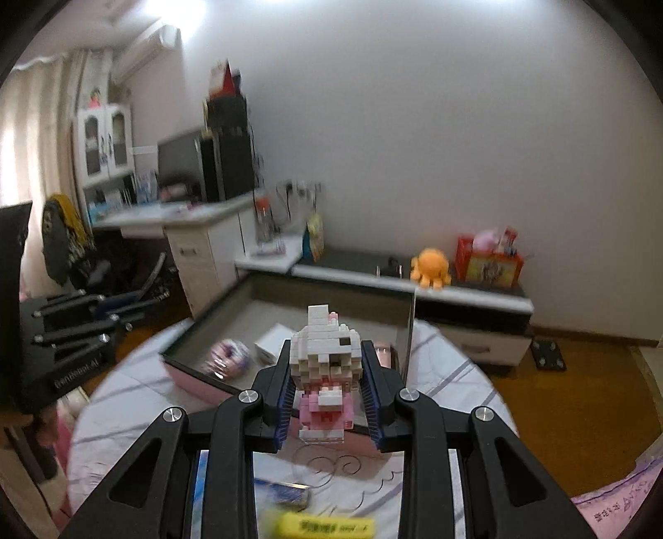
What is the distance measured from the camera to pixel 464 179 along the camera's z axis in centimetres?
104.2

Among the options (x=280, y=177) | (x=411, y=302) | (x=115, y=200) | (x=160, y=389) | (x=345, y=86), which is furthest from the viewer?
(x=115, y=200)

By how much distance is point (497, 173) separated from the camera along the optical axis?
0.962m

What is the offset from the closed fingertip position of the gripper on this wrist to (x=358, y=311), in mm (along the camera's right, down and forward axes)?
(49, 5, 262)

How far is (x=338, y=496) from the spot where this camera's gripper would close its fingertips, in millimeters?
156

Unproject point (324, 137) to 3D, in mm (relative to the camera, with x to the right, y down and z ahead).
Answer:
(-7, -749, 1158)

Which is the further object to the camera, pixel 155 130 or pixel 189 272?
pixel 155 130

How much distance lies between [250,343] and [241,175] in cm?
113.5

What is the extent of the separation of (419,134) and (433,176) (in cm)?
21.9

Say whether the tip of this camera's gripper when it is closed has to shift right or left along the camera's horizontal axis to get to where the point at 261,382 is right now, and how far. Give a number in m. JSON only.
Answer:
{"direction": "left", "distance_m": 0.025}

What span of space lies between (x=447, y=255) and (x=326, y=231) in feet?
2.232

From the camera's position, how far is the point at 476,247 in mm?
1038

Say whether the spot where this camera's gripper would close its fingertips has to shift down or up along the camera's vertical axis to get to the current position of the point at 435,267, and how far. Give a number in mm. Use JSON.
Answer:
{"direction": "up", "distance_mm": 107}

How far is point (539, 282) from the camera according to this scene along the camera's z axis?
1.113 meters

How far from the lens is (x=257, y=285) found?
436mm

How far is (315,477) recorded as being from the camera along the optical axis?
18.6 cm

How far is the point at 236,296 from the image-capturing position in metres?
0.398

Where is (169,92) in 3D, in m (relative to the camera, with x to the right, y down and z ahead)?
(-1.166, -1.429, 1.226)

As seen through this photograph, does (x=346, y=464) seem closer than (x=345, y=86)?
Yes

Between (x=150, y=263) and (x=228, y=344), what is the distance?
242.1 cm

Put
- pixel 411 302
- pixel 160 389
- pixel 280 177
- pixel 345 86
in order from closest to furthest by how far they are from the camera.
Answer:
pixel 160 389, pixel 411 302, pixel 345 86, pixel 280 177

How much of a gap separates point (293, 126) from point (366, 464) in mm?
1418

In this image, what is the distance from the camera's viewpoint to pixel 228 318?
0.374 m

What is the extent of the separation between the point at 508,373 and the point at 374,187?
1.208 m

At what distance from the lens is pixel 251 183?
4.271 ft

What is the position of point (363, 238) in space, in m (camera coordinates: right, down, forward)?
(0.204, -0.249, 1.364)
